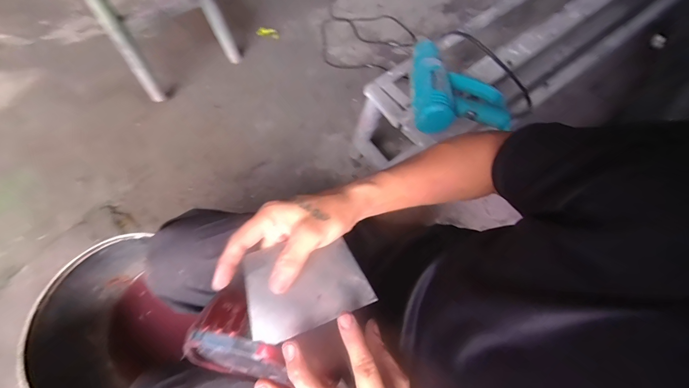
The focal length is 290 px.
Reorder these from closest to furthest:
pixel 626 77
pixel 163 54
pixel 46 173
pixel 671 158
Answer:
pixel 671 158, pixel 626 77, pixel 46 173, pixel 163 54

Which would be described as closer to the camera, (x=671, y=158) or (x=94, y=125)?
(x=671, y=158)

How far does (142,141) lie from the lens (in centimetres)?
113.3

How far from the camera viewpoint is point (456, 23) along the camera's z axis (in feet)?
4.006

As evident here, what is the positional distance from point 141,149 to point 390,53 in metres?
1.041

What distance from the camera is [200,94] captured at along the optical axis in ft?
3.858

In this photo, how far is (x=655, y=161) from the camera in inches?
9.31

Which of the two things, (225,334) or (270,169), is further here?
(270,169)

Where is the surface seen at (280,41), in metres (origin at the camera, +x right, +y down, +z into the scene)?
(-0.275, -0.653, 1.248)

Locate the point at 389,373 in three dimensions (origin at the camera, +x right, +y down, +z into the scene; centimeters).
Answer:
(4.5, 18.0, 29.2)

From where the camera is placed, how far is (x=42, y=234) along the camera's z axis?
0.964 meters

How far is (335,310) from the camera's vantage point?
287 millimetres

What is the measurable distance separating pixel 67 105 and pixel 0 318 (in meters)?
0.791

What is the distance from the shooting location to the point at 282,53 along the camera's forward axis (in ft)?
4.145

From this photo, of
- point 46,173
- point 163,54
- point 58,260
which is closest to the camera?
point 58,260

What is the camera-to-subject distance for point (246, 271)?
302 millimetres

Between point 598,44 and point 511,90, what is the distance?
1.063 ft

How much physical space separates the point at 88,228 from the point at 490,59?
4.114 ft

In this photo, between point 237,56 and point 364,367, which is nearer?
point 364,367

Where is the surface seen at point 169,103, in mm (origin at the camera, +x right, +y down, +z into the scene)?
(-695, -359, 1157)

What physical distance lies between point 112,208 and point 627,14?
1710mm

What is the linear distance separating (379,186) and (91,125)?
4.411 ft

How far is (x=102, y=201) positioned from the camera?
1024mm
